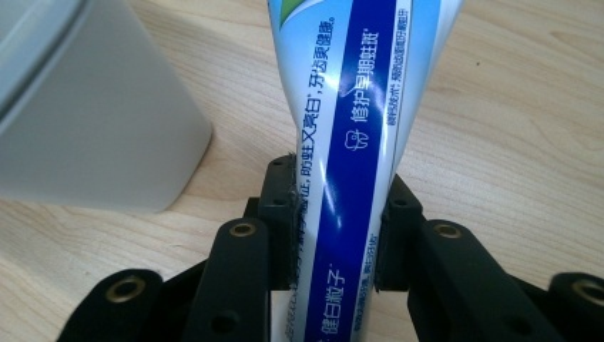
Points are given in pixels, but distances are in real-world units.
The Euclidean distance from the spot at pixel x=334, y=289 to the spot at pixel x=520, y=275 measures 0.138 metres.
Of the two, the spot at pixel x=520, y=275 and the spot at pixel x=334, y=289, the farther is the spot at pixel x=520, y=275.
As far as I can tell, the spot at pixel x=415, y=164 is 0.178 metres from the camera.
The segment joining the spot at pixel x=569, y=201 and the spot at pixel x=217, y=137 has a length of 0.202 metres.
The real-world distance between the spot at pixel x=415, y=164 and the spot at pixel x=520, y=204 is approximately 0.061 metres.
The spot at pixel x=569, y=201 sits 0.170 metres from the camera.
